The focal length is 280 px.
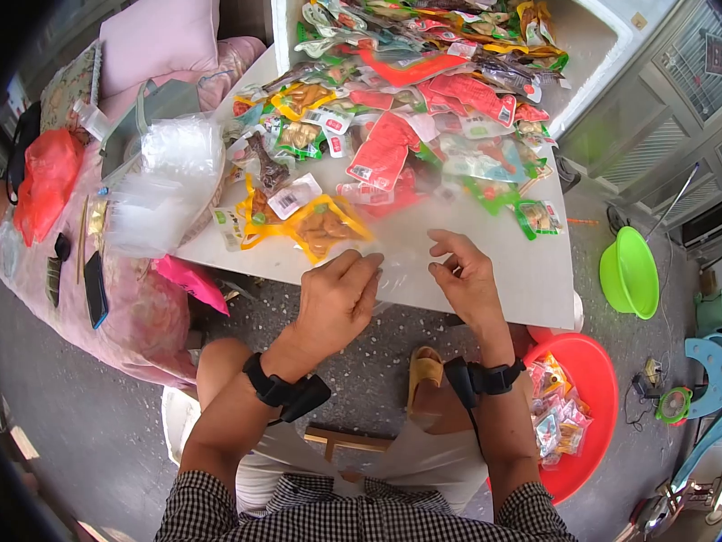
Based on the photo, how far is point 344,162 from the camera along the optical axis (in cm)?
44.1

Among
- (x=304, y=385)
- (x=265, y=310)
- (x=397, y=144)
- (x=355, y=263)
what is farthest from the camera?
(x=265, y=310)

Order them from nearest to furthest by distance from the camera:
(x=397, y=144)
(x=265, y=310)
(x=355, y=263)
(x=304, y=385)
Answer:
1. (x=355, y=263)
2. (x=304, y=385)
3. (x=397, y=144)
4. (x=265, y=310)

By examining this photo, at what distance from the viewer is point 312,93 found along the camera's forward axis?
382 mm

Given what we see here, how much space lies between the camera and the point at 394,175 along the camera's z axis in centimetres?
39.9

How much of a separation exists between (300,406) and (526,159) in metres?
0.539

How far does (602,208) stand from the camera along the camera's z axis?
42.82 inches

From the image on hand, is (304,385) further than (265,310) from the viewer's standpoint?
No

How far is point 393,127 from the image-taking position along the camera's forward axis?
396 mm

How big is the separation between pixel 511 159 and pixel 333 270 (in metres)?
0.362

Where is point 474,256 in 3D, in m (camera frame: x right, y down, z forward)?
(0.130, -0.017, 0.299)

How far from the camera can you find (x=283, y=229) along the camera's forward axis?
381 millimetres

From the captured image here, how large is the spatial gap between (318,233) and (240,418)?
0.257 metres

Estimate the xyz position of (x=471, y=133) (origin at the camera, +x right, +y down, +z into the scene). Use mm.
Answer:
(158, -204, 348)

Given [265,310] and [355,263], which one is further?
[265,310]

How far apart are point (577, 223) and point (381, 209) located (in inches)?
49.25

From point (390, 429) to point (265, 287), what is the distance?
591 mm

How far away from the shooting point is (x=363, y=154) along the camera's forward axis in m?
0.400

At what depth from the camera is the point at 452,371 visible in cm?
32.7

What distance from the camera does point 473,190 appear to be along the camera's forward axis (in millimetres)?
414

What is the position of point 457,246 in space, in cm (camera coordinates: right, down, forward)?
(11.3, -3.0, 31.2)

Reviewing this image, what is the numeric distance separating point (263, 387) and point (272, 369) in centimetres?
2.4
